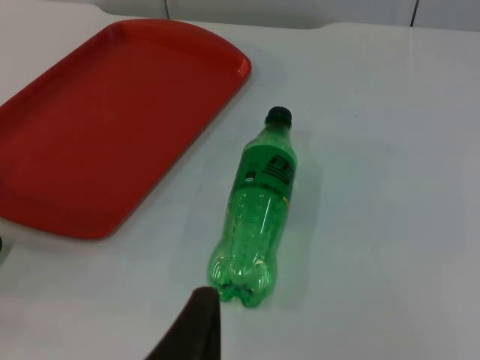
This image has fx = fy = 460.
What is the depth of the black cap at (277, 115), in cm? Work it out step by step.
Actual size ≈ 2.7 cm
Opposite edges: (268, 114), (291, 118)
Apparent size = sqrt((291 - 268)^2 + (118 - 114)^2) = 23 px
Depth = focal length * actual size / apparent size = 460 * 2.7 / 23 = 54.0 cm
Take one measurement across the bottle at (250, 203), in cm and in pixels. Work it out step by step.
Actual size ≈ 5.9 cm
Opposite edges: (228, 198), (287, 212)
Apparent size = sqrt((287 - 228)^2 + (212 - 198)^2) = 61 px
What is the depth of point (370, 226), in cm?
47.3
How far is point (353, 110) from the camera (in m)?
0.591
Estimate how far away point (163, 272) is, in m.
0.450
